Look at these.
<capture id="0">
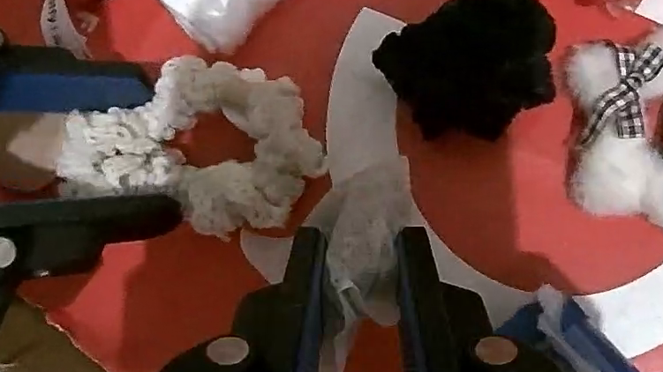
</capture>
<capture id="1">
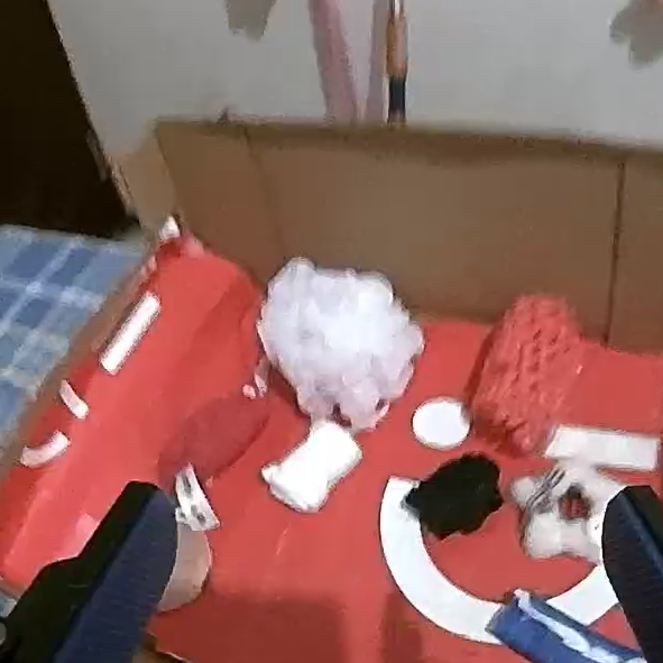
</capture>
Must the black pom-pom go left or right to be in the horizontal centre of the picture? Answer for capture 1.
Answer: left
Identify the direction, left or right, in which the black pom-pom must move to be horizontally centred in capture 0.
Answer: left
